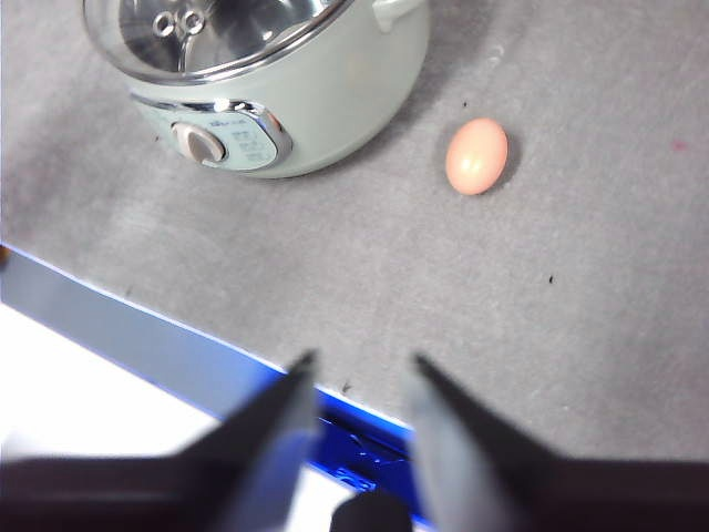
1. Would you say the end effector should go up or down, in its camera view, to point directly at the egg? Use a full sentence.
In the camera picture, the jaws need to travel toward the egg by going up.
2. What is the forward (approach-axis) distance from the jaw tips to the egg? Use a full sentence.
Along the tool axis, the egg sits beyond the tool tip by 245 mm.
